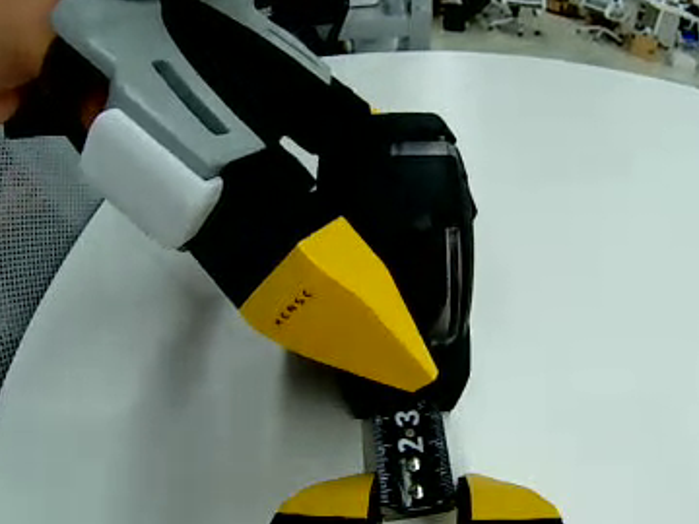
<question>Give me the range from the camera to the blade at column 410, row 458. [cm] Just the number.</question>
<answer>10.9</answer>
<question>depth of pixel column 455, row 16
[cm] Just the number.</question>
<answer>300.5</answer>
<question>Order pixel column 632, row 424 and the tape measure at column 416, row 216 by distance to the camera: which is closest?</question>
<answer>tape measure at column 416, row 216</answer>
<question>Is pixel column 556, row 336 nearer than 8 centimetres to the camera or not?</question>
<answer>No.</answer>
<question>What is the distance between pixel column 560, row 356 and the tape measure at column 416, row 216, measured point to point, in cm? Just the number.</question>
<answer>9.8</answer>
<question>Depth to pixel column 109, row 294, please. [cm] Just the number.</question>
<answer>20.1</answer>
